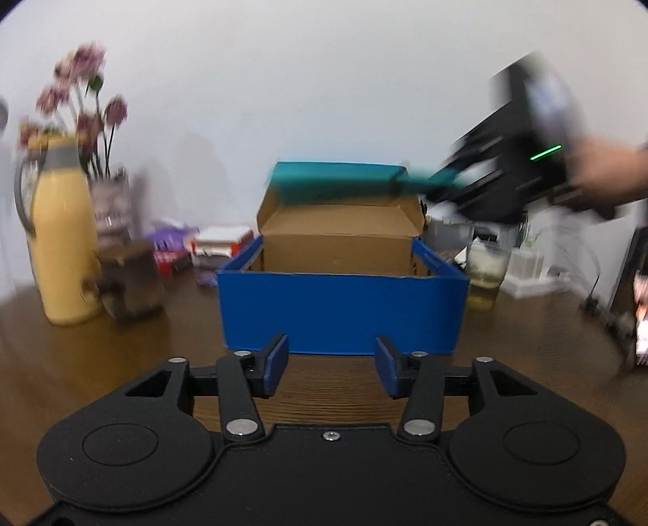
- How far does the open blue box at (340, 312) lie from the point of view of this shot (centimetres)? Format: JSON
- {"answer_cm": 31.2}
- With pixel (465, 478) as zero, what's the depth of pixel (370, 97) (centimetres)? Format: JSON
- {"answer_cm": 62.9}
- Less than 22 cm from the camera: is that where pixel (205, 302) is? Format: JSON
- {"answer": false}
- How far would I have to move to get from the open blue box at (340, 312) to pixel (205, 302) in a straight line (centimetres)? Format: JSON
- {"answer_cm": 25.1}
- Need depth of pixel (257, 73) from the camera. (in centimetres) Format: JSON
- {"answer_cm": 65.5}
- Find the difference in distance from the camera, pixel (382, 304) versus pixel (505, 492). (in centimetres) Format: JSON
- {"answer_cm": 27.2}
